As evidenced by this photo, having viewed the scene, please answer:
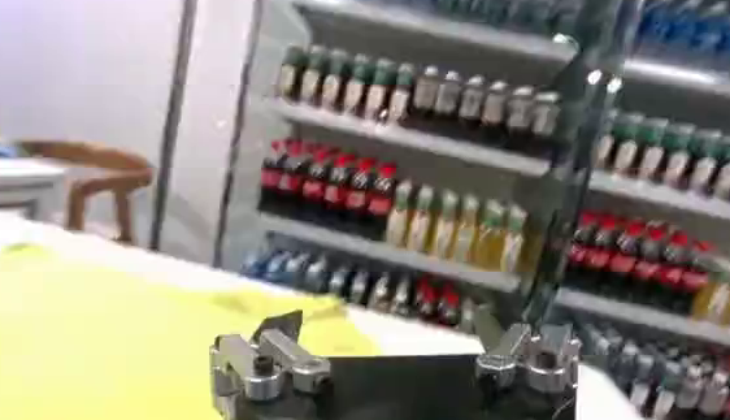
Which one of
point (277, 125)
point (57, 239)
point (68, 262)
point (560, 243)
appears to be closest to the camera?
point (68, 262)

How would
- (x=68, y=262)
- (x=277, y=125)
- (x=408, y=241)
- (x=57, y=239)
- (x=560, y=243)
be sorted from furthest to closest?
(x=277, y=125) > (x=408, y=241) > (x=560, y=243) > (x=57, y=239) > (x=68, y=262)

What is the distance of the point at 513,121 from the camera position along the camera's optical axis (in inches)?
50.32

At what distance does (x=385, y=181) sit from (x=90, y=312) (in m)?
0.988

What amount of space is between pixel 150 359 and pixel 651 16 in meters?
1.465

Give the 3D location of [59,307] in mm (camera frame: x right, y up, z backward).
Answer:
(-316, -101, -448)

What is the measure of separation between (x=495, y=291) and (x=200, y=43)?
1.654 metres

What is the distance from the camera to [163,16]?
1999 millimetres

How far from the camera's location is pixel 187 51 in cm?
198.5

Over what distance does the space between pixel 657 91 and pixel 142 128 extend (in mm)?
2105

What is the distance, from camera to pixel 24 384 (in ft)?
1.079

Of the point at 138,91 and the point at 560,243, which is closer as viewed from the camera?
the point at 560,243

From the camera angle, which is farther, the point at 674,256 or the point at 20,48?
the point at 20,48

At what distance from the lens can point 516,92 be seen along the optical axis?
1.270 meters

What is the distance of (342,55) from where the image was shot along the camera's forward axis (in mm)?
1363

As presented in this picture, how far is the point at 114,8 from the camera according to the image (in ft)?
6.682

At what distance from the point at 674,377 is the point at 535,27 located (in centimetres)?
113.6

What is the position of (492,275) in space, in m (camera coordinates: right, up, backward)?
(0.392, -0.199, -1.295)

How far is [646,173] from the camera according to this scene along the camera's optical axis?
1.243 m

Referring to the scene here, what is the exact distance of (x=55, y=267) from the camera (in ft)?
1.770

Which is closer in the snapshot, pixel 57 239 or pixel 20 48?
pixel 57 239

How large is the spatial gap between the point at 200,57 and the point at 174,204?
68.9 cm

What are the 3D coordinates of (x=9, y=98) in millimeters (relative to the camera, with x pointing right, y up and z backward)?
(-1745, 546, -2185)
